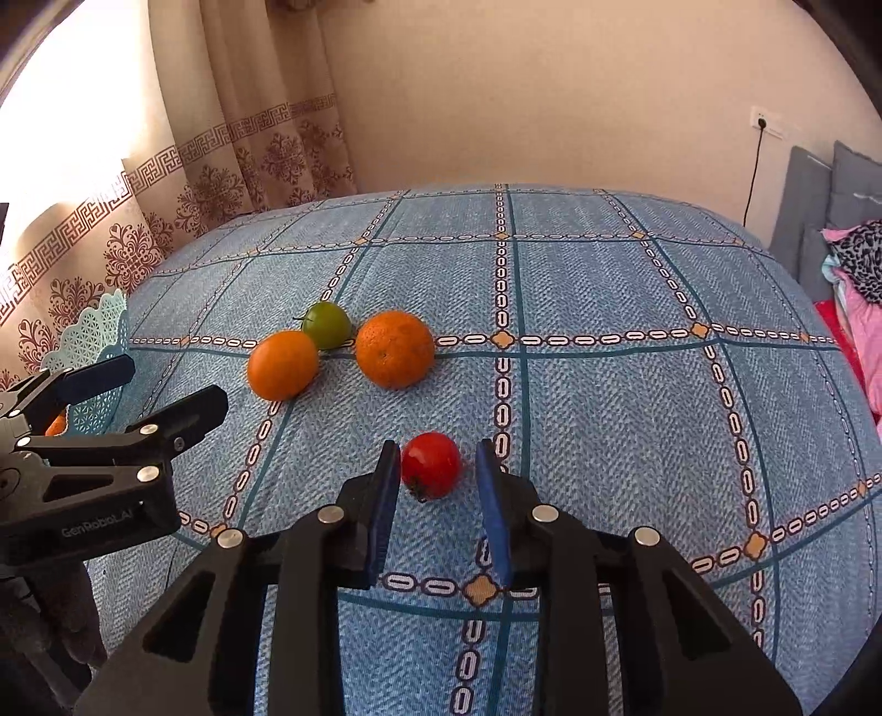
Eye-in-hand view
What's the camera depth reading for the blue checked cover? 16.3 centimeters.
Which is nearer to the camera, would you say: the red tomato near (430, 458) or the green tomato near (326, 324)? The red tomato.
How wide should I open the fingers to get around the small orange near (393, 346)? 3.9 centimeters.
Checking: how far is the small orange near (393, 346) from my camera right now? 15.8 centimeters.
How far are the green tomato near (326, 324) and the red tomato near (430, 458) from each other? 11.5 centimeters.
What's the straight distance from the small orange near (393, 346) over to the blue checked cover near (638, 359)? 13.1 centimeters.
